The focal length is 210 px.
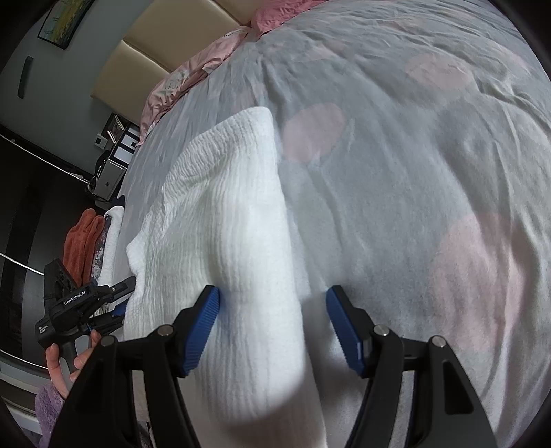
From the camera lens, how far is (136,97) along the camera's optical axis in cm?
88.3

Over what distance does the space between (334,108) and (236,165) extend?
0.356 feet

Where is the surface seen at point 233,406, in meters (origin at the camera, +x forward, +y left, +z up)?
(0.084, 0.021, -0.093)

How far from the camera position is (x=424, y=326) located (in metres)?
0.078

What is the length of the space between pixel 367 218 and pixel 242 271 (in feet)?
0.257

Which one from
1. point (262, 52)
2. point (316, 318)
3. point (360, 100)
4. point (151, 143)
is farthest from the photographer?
point (151, 143)

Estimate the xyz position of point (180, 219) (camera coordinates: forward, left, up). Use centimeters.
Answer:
(18.5, 8.6, 1.2)

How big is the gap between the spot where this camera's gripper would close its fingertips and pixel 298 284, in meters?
0.016

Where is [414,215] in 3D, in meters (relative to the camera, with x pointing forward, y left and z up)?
(0.100, -0.080, 0.010)

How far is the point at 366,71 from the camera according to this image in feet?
0.512

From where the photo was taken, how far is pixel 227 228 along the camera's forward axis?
11.9cm

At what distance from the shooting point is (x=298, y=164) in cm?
16.7

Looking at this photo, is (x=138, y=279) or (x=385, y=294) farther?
(x=138, y=279)

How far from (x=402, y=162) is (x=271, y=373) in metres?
0.143

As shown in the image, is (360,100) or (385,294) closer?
(385,294)

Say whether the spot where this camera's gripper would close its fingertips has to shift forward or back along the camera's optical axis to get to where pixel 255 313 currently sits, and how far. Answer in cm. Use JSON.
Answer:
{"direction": "back", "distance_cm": 3.1}

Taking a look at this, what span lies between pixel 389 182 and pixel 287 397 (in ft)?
0.442

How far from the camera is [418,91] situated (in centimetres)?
11.4

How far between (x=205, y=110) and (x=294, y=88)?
25.9cm

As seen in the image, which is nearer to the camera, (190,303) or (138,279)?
(190,303)

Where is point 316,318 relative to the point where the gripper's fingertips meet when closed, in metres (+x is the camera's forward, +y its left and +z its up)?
(-0.012, -0.025, -0.014)

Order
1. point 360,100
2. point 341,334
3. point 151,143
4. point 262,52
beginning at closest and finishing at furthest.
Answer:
1. point 341,334
2. point 360,100
3. point 262,52
4. point 151,143

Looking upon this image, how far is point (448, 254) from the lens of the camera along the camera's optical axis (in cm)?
8.2

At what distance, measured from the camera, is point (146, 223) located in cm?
25.4

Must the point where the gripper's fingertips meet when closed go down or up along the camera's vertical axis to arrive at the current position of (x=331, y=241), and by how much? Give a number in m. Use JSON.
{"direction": "up", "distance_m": 0.031}

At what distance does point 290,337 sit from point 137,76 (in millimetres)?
1394

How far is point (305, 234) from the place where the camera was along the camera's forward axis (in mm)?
142
